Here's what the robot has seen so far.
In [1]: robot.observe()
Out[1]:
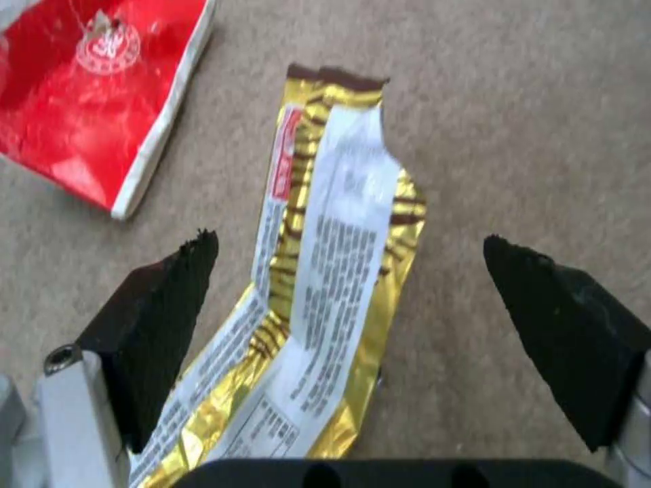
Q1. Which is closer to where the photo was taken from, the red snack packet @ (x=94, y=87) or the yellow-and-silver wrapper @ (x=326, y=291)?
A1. The yellow-and-silver wrapper.

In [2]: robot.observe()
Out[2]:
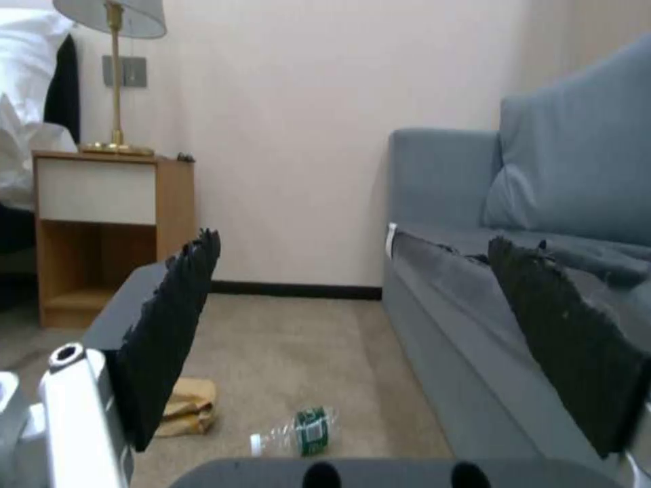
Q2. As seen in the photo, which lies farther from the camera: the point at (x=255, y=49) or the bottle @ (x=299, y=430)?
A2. The point at (x=255, y=49).

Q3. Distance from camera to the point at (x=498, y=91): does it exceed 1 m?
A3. Yes.

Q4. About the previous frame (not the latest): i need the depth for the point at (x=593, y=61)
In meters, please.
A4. 0.208 m.

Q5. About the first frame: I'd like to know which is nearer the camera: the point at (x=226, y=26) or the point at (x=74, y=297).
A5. The point at (x=74, y=297).

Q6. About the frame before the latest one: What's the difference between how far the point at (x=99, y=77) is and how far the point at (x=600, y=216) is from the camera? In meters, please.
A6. 0.048 m.

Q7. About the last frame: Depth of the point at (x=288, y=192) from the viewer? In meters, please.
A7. 1.450 m.

